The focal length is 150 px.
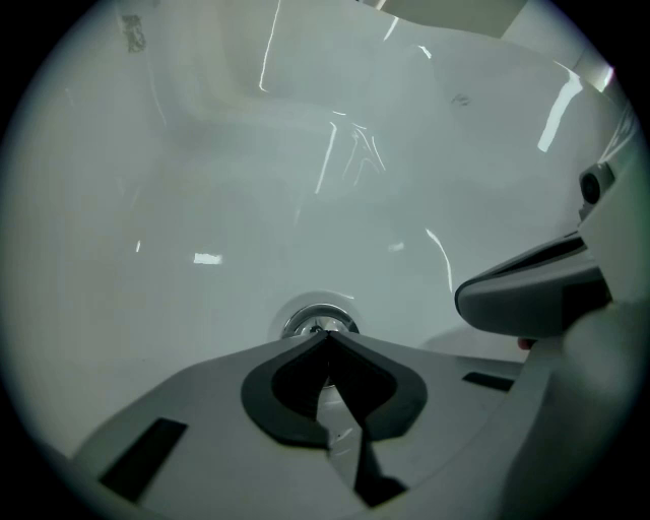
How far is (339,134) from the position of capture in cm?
31.2

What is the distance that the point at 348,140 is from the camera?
0.308m

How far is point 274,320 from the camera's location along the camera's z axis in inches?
4.25

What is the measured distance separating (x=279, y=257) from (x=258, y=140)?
0.212 meters

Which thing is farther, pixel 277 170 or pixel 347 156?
pixel 347 156

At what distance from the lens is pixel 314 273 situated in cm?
13.6

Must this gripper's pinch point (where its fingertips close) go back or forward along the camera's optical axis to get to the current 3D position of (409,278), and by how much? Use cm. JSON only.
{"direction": "forward", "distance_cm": 6.0}

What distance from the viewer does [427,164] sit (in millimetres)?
235

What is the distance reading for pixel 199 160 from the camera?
0.468 feet

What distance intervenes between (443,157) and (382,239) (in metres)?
0.216

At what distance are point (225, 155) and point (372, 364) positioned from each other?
0.863 ft

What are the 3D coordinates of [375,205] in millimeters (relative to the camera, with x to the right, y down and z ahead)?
(74, -78, 215)

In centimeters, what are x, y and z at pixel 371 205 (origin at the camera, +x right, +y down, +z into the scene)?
(6.6, -7.7, 21.2)

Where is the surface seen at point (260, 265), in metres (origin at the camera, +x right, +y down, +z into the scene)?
(-0.054, 0.006, 0.121)

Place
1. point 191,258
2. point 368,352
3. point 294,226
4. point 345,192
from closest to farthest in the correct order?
1. point 368,352
2. point 191,258
3. point 294,226
4. point 345,192

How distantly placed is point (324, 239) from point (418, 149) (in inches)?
11.65

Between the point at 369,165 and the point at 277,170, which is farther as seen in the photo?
the point at 369,165

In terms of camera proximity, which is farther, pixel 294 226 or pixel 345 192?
pixel 345 192

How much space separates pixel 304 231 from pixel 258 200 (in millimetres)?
60

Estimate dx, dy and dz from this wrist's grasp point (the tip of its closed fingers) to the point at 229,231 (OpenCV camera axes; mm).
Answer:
(-94, -78, 13)

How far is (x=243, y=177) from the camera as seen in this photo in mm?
155

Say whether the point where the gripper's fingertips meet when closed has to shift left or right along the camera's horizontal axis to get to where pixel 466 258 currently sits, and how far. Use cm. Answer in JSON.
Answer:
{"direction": "right", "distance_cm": 19.5}

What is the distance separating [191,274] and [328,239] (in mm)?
128

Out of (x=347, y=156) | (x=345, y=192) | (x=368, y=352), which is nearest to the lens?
(x=368, y=352)

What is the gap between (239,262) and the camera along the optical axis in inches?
4.55

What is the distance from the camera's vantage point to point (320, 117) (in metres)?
0.338

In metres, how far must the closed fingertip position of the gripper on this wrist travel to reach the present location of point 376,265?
0.086
